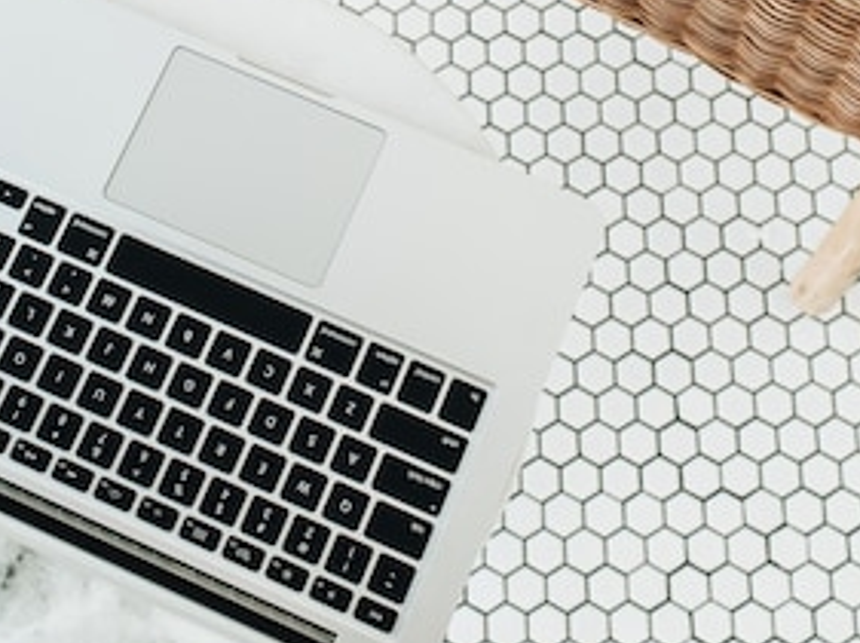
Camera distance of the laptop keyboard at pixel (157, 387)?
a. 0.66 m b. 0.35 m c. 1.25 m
c

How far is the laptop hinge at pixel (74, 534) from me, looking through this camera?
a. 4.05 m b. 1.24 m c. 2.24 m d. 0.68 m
b

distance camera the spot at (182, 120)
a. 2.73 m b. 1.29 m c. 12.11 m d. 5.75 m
b

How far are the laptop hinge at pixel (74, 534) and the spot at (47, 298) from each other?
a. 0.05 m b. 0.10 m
b

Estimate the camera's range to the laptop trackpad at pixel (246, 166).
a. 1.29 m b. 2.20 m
a

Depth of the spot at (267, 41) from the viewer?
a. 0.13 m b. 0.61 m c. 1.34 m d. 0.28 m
c

